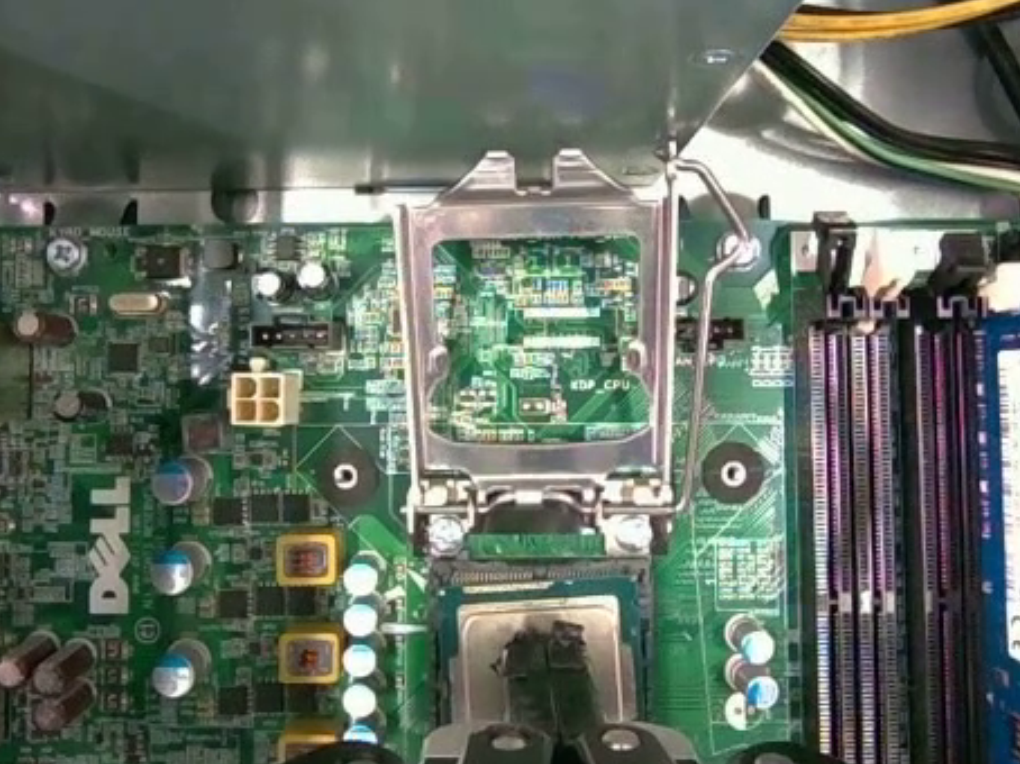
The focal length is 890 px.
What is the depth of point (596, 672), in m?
0.166
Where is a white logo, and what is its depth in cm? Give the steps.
Pixel: (108, 553)
Opposite edges: (108, 490), (108, 614)
Size in the image = 614 - 490 = 124 px
True size ~ 2.4 cm
Depth = focal length * true size / size in the image = 890 * 2.4 / 124 = 17.2 cm
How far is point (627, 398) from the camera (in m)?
0.175
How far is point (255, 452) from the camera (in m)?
0.174
